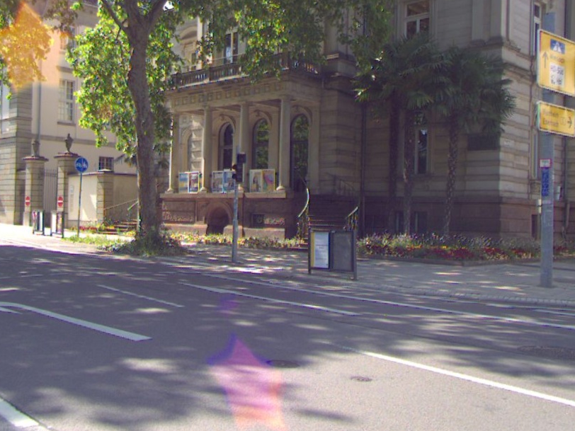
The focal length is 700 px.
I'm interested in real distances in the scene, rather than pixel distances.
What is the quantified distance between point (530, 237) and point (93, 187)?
20786 mm

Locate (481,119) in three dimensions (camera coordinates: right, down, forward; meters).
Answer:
(6.55, -3.20, 25.65)

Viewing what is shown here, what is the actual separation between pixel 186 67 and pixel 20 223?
41.8ft

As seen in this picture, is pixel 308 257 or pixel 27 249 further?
pixel 27 249

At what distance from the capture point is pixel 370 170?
29.8m

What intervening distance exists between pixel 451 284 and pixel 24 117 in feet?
110

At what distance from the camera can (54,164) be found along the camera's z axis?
1720 inches

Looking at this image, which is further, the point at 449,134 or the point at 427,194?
the point at 427,194

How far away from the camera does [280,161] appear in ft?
89.8

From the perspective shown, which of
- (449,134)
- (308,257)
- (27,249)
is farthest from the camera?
(449,134)

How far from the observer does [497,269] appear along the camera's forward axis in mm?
18692

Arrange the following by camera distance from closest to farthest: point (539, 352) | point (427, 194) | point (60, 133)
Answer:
1. point (539, 352)
2. point (427, 194)
3. point (60, 133)

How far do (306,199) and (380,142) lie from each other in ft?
14.6

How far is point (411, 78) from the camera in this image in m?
25.0

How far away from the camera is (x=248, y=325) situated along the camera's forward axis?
8712 millimetres

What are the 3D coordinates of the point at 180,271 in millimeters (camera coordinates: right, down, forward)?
(-2373, 1192, 15261)

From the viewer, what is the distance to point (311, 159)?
29.1 meters

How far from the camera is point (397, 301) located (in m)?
11.9

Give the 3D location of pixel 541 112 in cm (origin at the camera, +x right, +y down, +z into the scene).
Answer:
(546, -219, 1647)

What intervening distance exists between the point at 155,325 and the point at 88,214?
29130 mm

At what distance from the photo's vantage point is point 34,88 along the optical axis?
4234 centimetres

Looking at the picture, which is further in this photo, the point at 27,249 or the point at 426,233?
the point at 426,233

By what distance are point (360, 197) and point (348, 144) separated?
2193 mm
